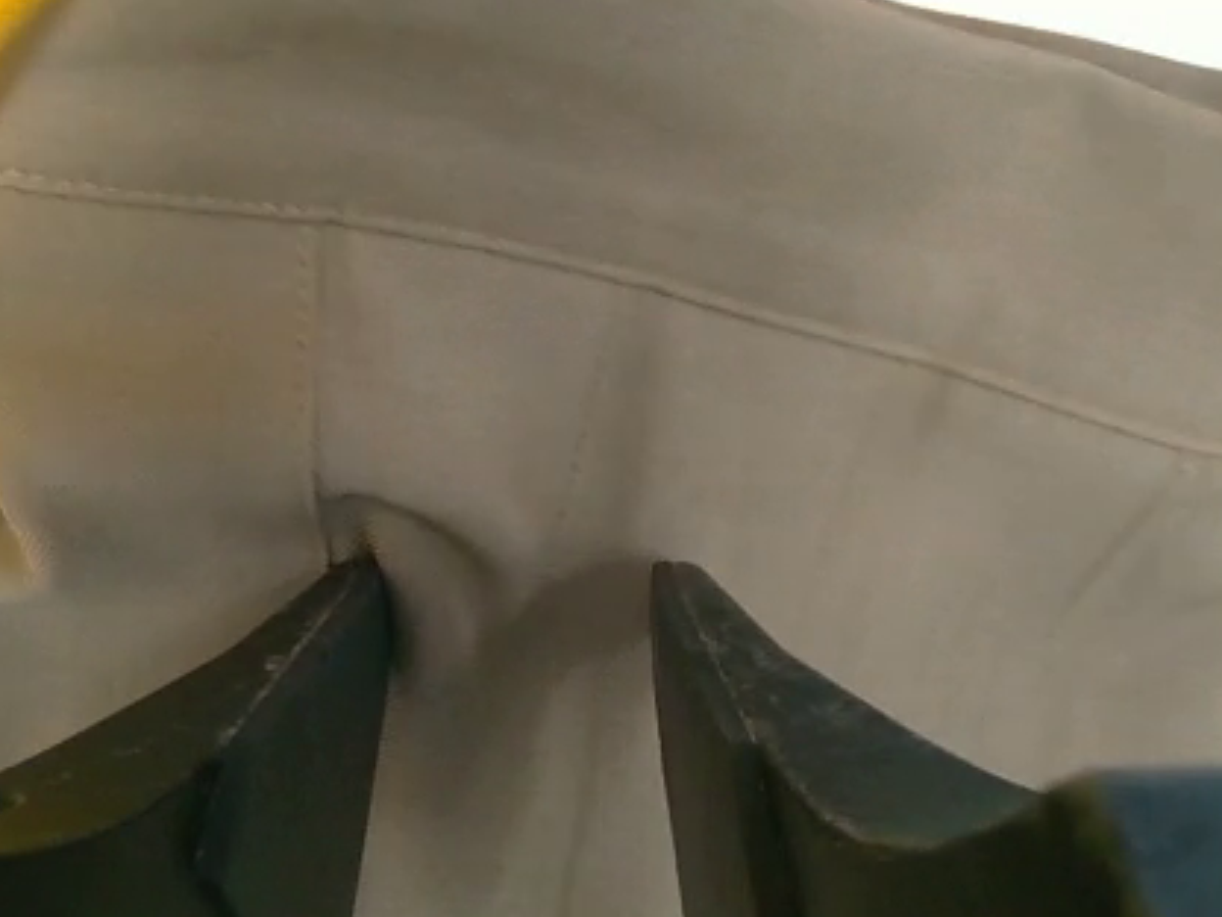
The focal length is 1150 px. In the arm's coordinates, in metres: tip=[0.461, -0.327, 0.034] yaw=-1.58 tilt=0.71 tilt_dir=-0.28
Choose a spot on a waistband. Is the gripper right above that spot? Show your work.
Waistband: pixel (791, 233)
Going straight down, the gripper lands at: (518, 579)
Offset right in the image ≈ 0.037 m
Offset up in the image ≈ 0.044 m
Image right, in the arm's axes = (cos(yaw), sin(yaw)) = (cos(-1.58), sin(-1.58)) = (-0.009, -1.000)
Image up, in the arm's axes = (-sin(yaw), cos(yaw)) = (1.000, -0.009)
Move = offset right × image right + offset up × image up = 0.037 × (-0.009, -1.000) + 0.044 × (1.000, -0.009) = (0.044, -0.037) m
Goal = tip + move = (0.461, -0.327) + (0.044, -0.037) = (0.505, -0.364) m
Length of the move = √(0.044² + (-0.037)²) = 0.057 m
Lined up (within 0.02 m)? 0.057 ≥ 0.02, so no
